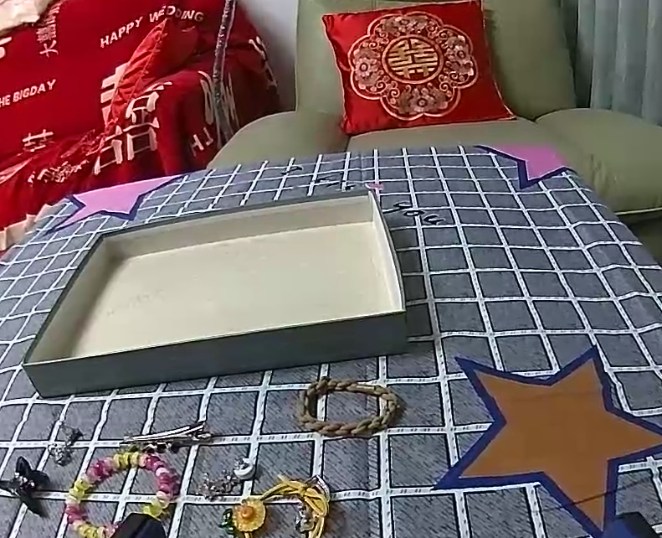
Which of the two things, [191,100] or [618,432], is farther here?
[191,100]

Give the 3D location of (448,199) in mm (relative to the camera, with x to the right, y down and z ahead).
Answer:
(127, -80, 558)

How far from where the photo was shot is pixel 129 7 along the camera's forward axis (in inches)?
60.55

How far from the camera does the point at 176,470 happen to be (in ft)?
0.928

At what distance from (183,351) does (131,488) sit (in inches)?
3.88

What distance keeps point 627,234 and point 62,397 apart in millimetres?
537

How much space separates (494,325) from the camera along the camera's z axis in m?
0.362

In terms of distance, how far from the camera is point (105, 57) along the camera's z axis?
62.09 inches

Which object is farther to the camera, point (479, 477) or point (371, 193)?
point (371, 193)

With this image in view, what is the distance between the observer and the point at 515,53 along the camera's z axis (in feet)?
4.087

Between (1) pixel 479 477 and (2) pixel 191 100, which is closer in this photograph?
(1) pixel 479 477

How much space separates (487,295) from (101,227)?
1.589ft

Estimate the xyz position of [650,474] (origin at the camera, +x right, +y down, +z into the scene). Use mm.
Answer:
(181, 110, 233)

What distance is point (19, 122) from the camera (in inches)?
63.88

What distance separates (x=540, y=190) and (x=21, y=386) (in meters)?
0.571

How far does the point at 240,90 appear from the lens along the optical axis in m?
1.479

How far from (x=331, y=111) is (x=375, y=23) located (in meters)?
0.263

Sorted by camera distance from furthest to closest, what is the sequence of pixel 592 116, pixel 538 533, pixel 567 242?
pixel 592 116
pixel 567 242
pixel 538 533

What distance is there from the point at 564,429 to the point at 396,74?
1.066 metres

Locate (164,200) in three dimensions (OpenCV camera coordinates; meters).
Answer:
(-0.222, -0.097, 0.663)

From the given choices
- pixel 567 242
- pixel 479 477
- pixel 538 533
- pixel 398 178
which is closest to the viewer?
pixel 538 533

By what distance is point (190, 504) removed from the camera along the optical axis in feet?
0.853

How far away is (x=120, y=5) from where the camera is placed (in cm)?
153.5
